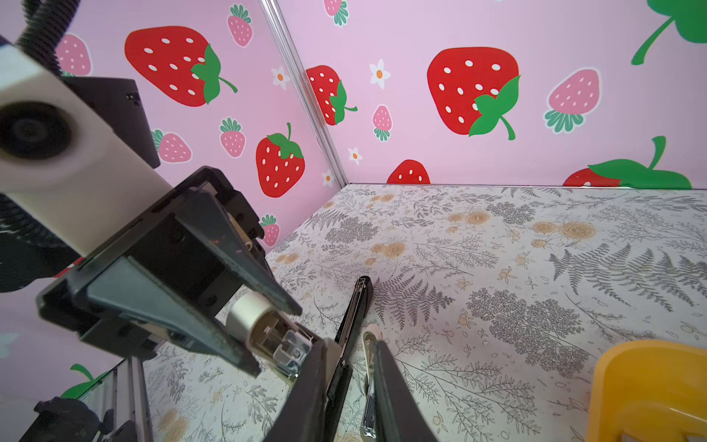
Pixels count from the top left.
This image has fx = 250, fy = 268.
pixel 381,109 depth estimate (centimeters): 68.4
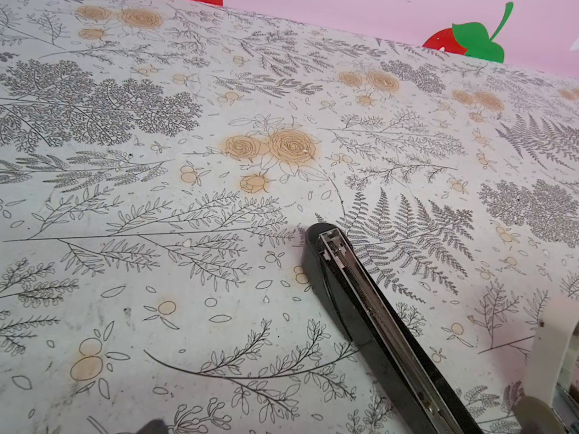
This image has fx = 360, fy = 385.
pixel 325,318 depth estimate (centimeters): 21.2
